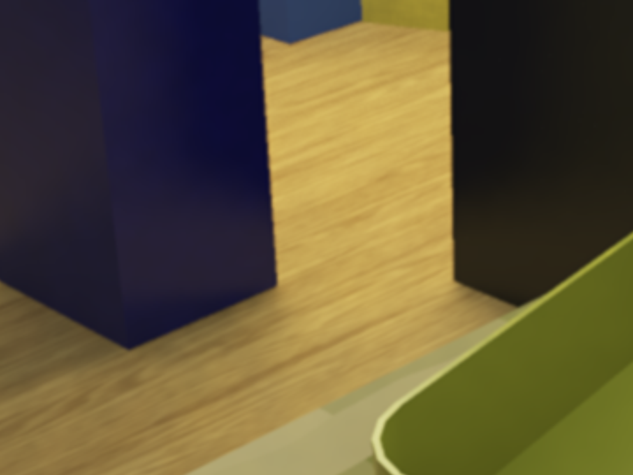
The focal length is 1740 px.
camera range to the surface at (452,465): 0.75 meters
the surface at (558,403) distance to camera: 0.82 meters
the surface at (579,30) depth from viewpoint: 2.04 meters
